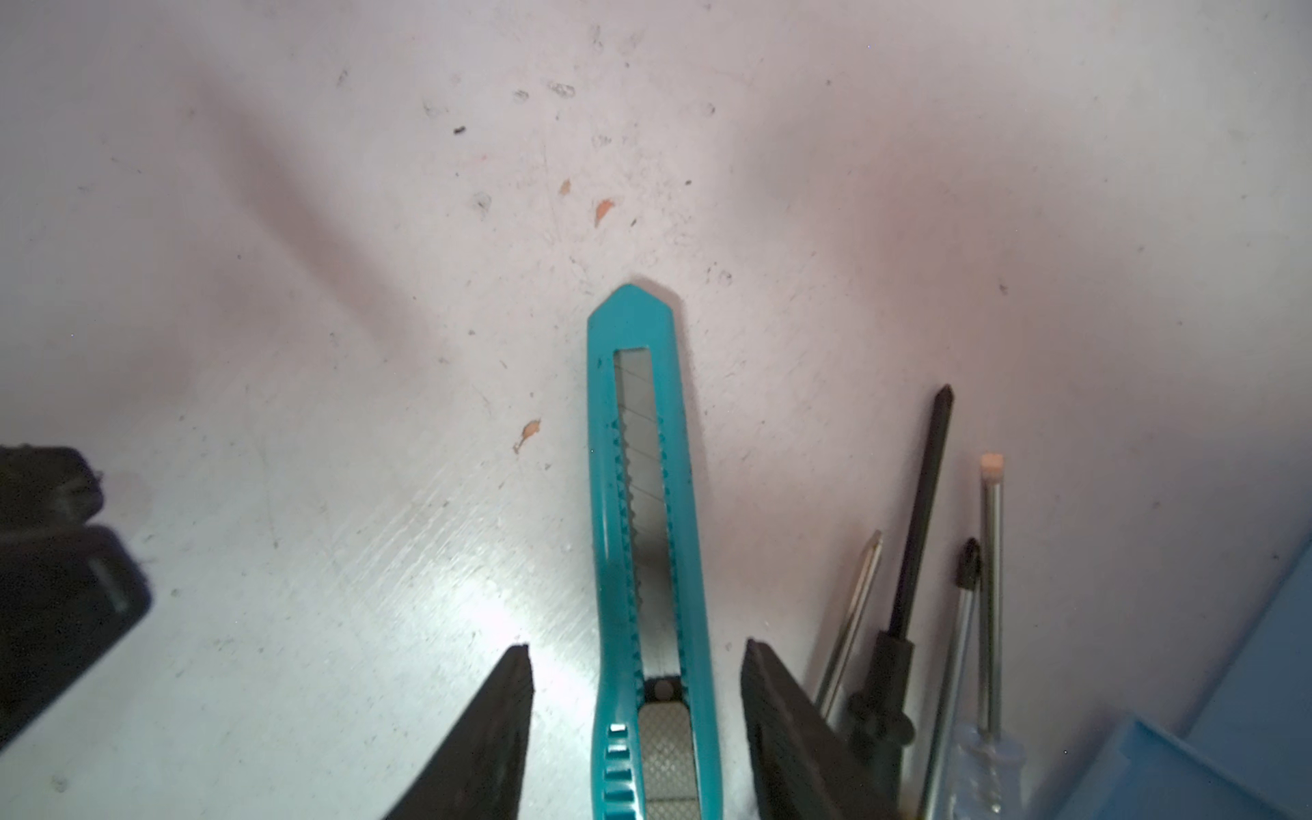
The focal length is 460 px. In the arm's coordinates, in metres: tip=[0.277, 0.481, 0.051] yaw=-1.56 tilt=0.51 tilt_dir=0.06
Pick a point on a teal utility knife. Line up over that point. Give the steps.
Teal utility knife: pixel (646, 531)
Where the gripper would land: (630, 620)
Offset right in the image ≈ 0.004 m
Offset up in the image ≈ 0.019 m
Image right, in the arm's axes = (cos(yaw), sin(yaw)) = (cos(-1.56), sin(-1.56)) = (0.011, -1.000)
Image up, in the arm's axes = (-sin(yaw), cos(yaw)) = (1.000, 0.011)
Move = offset right * image right + offset up * image up = 0.004 * (0.011, -1.000) + 0.019 * (1.000, 0.011) = (0.019, -0.004) m
Target = tip + move = (0.277, 0.481) + (0.019, -0.004) = (0.296, 0.477) m
Distance to move = sqrt(0.019^2 + (-0.004)^2) = 0.019 m
Already lined up (within 0.02 m)? 0.019 < 0.02, so yes
